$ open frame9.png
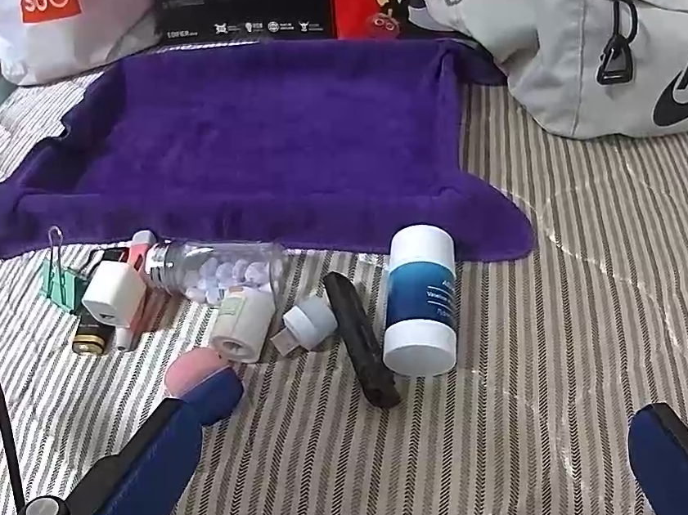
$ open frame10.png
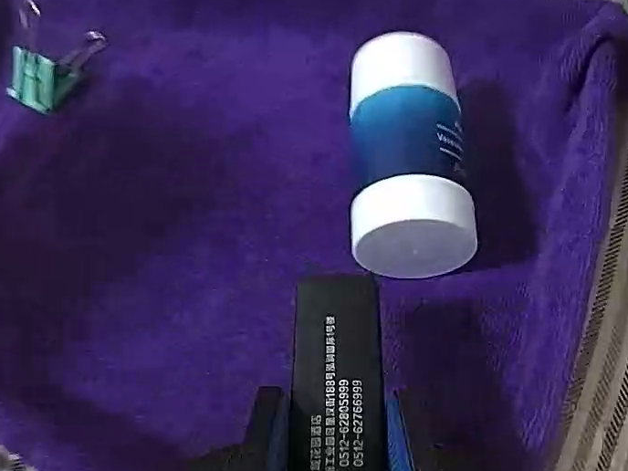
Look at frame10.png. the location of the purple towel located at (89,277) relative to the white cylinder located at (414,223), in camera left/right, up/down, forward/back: 11.2 centimeters left, 1.6 centimeters down and 4.9 centimeters forward
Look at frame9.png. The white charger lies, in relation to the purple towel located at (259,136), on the left side of it in the image.
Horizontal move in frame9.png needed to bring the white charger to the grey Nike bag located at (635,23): right.
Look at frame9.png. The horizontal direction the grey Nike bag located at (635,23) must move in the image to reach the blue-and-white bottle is left.
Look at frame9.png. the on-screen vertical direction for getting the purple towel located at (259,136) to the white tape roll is down
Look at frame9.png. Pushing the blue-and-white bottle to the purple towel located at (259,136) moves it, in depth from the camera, farther
